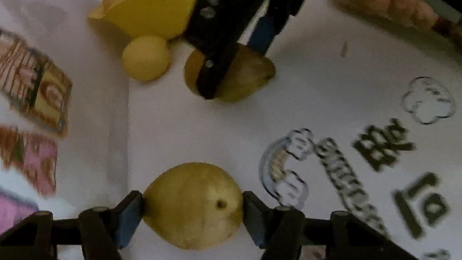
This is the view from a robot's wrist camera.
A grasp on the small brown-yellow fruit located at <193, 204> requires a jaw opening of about 4.9 centimeters.
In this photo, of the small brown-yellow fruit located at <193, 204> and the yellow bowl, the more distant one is the yellow bowl.
